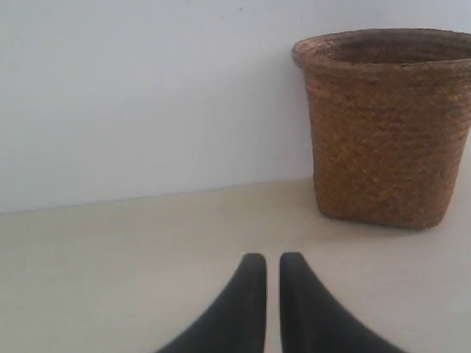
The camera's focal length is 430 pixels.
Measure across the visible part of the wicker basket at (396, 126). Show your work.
Actual span: about 28.5 cm
Opposite edges: (398, 29), (398, 227)
Apparent span = 227 - 29 = 198 px
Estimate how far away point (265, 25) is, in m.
0.575
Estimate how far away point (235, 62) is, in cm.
59.1
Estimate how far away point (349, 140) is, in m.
0.506
